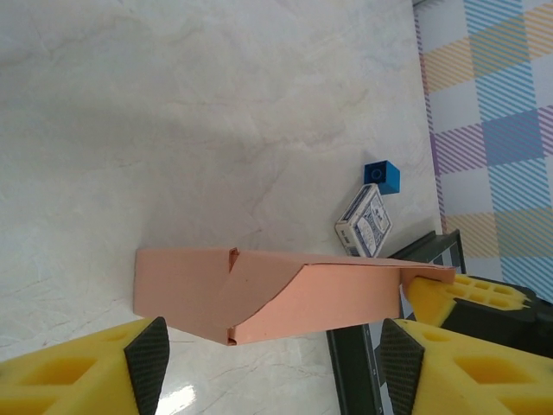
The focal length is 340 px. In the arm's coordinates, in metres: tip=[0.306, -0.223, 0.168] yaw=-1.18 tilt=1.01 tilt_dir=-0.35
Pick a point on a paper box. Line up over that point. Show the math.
Paper box: at (265, 287)
Going straight down, the gripper lands at: (81, 311)
Offset right in the image: about 0.028 m
Offset up in the image: about 0.013 m
Image right, in the arm's axes = (cos(yaw), sin(yaw)) = (cos(-1.18), sin(-1.18)) = (0.381, -0.925)
Image up, in the arm's axes = (-sin(yaw), cos(yaw)) = (0.925, 0.381)
Move = offset right * image right + offset up * image up = 0.028 * (0.381, -0.925) + 0.013 * (0.925, 0.381) = (0.023, -0.021) m
Goal = tip + move = (0.306, -0.223) + (0.023, -0.021) = (0.329, -0.244) m
Distance to move = sqrt(0.023^2 + (-0.021)^2) = 0.031 m
Lined up to begin with (within 0.02 m)? 0.031 >= 0.02, so no
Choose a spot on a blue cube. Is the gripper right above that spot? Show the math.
Blue cube: at (383, 173)
Going straight down, the gripper lands at: (81, 311)
Offset right in the image: about 0.324 m
Offset up in the image: about 0.152 m
Image right, in the arm's axes = (cos(yaw), sin(yaw)) = (cos(-1.18), sin(-1.18)) = (0.381, -0.925)
Image up, in the arm's axes = (-sin(yaw), cos(yaw)) = (0.925, 0.381)
Move = offset right * image right + offset up * image up = 0.324 * (0.381, -0.925) + 0.152 * (0.925, 0.381) = (0.264, -0.242) m
Goal = tip + move = (0.306, -0.223) + (0.264, -0.242) = (0.570, -0.465) m
Distance to move = sqrt(0.264^2 + (-0.242)^2) = 0.358 m
Lined up (within 0.02 m)? 0.358 >= 0.02, so no
